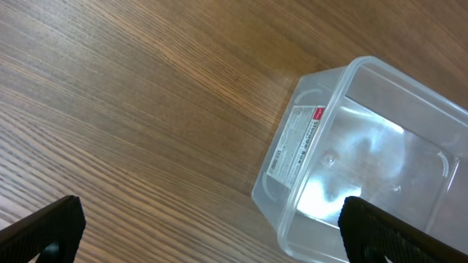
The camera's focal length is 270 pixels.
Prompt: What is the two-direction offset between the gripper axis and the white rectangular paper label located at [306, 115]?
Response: Right 9.0 centimetres / down 4.6 centimetres.

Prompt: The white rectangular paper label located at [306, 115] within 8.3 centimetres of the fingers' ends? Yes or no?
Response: No.

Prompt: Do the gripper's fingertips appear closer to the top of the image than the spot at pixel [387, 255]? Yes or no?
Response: Yes.

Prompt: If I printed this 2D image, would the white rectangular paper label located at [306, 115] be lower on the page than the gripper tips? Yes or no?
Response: No.

